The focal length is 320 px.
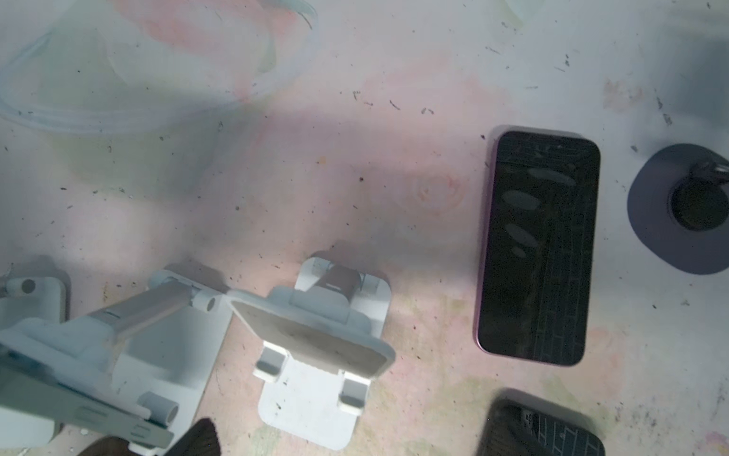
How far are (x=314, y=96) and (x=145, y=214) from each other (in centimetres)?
15.5

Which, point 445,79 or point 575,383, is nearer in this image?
point 575,383

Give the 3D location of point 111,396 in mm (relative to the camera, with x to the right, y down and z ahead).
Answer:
(-105, 65, 123)

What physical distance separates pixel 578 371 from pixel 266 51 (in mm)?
318

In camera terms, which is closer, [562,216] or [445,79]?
[562,216]

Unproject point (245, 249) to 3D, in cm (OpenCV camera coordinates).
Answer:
(-8.8, 1.6, 23.4)

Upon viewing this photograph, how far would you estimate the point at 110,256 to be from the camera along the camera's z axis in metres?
0.23

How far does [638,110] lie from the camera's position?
25.2cm

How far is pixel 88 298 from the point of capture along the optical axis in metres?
0.23

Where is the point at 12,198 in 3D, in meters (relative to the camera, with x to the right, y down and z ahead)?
(-0.278, -0.022, 0.241)

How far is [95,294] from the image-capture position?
228mm

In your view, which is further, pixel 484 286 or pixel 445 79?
pixel 445 79

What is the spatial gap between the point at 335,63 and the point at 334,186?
9.3 centimetres

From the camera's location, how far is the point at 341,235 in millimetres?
236

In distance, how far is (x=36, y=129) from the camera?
25.1cm

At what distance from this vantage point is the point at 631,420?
0.21m

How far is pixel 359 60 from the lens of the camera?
26.0cm

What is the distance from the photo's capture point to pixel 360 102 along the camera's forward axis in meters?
0.25

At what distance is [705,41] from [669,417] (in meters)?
0.26

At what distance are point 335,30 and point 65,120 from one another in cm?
22.8

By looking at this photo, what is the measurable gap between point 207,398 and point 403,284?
0.524 feet
